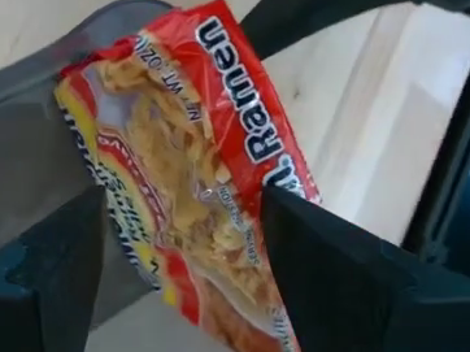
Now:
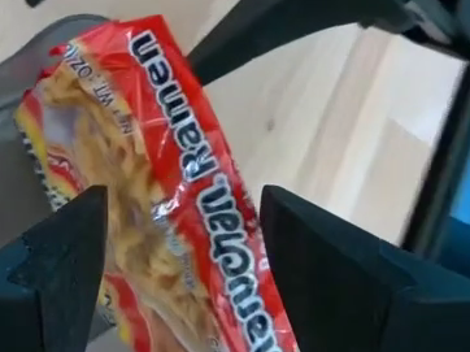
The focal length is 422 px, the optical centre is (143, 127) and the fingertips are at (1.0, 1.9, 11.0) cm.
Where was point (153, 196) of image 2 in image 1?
[219, 176]
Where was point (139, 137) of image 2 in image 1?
[207, 122]
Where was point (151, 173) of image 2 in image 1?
[216, 155]
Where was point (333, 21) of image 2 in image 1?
out of view
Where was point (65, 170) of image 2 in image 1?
[115, 149]
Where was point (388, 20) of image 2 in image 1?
out of view
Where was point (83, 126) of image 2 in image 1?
[142, 110]
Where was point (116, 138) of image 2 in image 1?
[182, 124]
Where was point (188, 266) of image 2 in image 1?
[252, 242]
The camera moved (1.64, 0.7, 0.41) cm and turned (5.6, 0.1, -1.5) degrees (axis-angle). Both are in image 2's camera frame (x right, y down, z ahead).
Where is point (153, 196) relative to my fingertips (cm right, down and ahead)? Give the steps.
Same point in image 1: (219, 176)
Lens distortion: small
With the camera's turn undone = (219, 176) rotated by (-5.6, -0.1, 1.5) degrees = (218, 220)
Disparity in x = 218 − 153 = 65 px
Pixels from centre = 218 − 143 = 75 px
Depth = (focal length × move right − pixels from centre × move ahead) ÷ disparity = (422 × 1.64 − 75 × 0.41) ÷ 65 = (692.08 − 30.75) ÷ 65 = 661.33 ÷ 65 = 10.2 cm
Right of the camera = (x − centre x) × depth ÷ focal length = (153 − 143) × 10.2 ÷ 422 = 0.2 cm
Down from the camera = (y − centre y) × depth ÷ focal length = (196 − 127) × 10.2 ÷ 422 = 1.7 cm
Offset = (right, down, depth) − fingertips = (0.2, 1.7, 10.2) − (1.0, 1.9, 11.0) = (-0.8, -0.2, -0.8) cm
Between the fingers? yes
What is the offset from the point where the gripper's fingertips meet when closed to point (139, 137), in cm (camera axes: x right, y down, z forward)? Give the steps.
Same point in image 1: (207, 122)
Lens distortion: small
With the camera's turn undone = (207, 122) rotated by (-5.6, -0.1, 1.5) degrees = (206, 165)
Disparity in x = 206 − 139 = 67 px
Pixels from centre = 206 − 143 = 63 px
Depth = (focal length × move right − pixels from centre × move ahead) ÷ disparity = (422 × 1.64 − 63 × 0.41) ÷ 67 = (692.08 − 25.83) ÷ 67 = 666.25 ÷ 67 = 9.9 cm
Right of the camera = (x − centre x) × depth ÷ focal length = (139 − 143) × 9.9 ÷ 422 = -0.1 cm
Down from the camera = (y − centre y) × depth ÷ focal length = (137 − 127) × 9.9 ÷ 422 = 0.2 cm
Offset = (right, down, depth) − fingertips = (-0.1, 0.2, 9.9) − (1.0, 1.9, 11.0) = (-1.1, -1.7, -1.1) cm
Between the fingers? no
